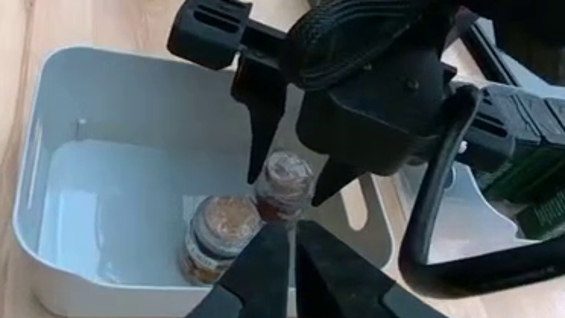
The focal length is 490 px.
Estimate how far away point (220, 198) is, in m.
0.28
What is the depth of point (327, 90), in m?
0.18
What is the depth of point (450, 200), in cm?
34.5
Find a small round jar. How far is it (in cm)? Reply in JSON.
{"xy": [227, 221], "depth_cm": 27.4}
